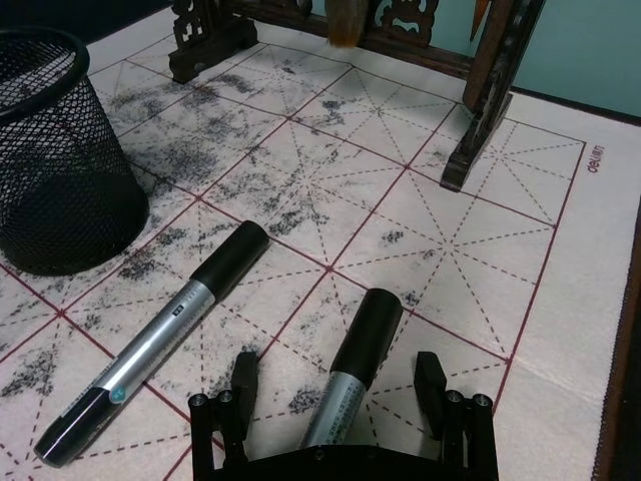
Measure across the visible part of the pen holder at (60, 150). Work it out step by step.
Physical span ≈ 12.0 cm
Opposite edges: (74, 37), (74, 273)
Span in the image = 273 - 37 = 236 px
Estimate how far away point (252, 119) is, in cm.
30.9
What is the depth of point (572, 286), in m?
0.211
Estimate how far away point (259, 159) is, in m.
0.278
